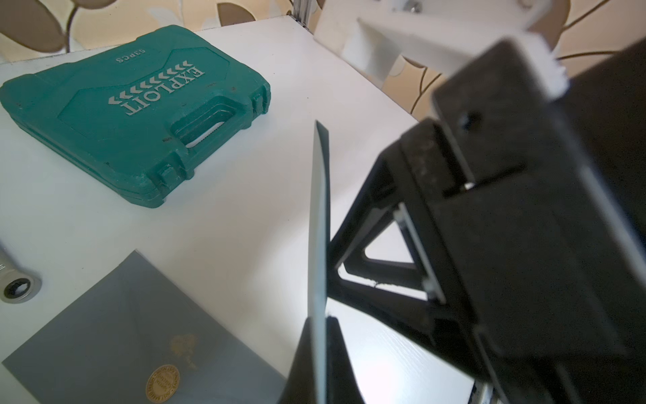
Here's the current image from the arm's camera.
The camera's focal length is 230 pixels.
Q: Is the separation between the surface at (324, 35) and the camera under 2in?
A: no
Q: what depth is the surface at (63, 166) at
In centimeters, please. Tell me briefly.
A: The depth of the surface at (63, 166) is 26.4cm.
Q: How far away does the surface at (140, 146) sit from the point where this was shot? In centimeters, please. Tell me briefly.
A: Along the camera's viewing axis, the surface at (140, 146) is 24.3cm out.
